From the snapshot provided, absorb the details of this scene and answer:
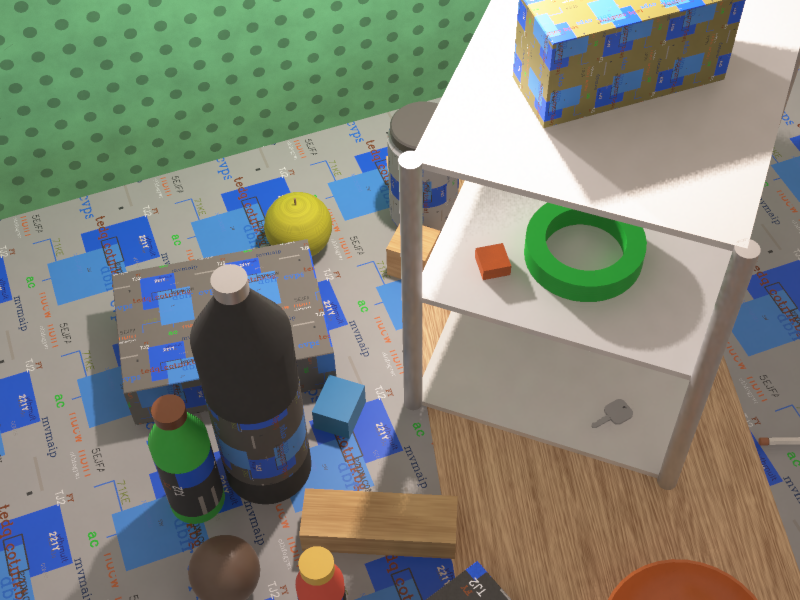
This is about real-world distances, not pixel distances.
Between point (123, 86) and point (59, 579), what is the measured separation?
1.987ft

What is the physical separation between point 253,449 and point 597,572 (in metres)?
0.350

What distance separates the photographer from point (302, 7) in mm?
1444

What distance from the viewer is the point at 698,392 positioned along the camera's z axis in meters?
1.043

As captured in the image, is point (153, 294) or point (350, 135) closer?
point (153, 294)

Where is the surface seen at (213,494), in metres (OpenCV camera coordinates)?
(-0.181, 0.189, 1.150)

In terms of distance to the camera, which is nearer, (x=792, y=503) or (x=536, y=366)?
(x=792, y=503)

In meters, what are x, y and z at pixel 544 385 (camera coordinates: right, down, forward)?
(0.153, 0.091, 1.256)

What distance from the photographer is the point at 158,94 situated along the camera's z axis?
4.810 feet

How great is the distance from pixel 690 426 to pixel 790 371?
0.240 meters

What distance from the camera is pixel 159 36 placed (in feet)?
4.594

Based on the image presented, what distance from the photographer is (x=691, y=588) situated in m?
1.107

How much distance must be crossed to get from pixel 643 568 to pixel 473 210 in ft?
1.234

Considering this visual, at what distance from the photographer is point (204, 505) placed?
3.774 feet

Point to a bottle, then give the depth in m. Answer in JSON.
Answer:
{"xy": [319, 576], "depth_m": 0.995}

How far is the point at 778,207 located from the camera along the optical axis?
4.628 ft

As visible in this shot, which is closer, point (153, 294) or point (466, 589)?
point (466, 589)

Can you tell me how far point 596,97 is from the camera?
3.182 ft
